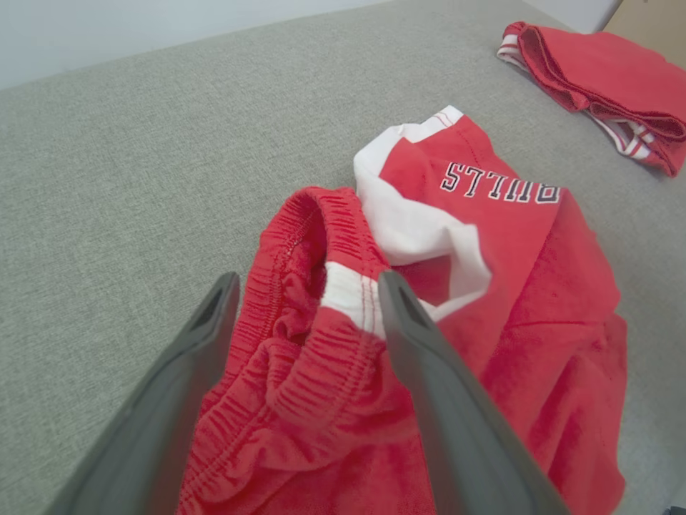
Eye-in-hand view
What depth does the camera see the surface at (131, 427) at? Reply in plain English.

Estimated at 0.058 m.

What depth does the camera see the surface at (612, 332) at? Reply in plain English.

Estimated at 0.196 m.

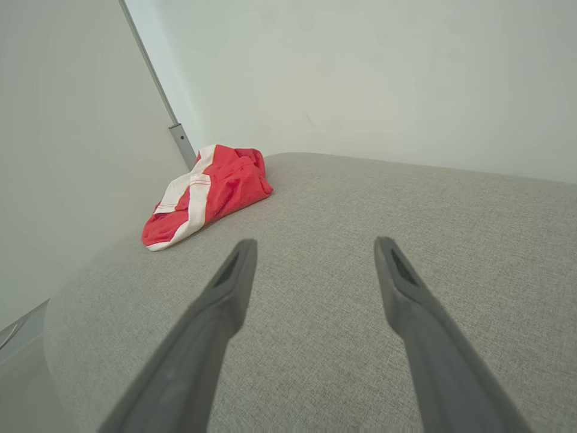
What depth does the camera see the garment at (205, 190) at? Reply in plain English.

Estimated at 0.460 m.

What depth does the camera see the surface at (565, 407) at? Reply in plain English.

Estimated at 0.121 m.

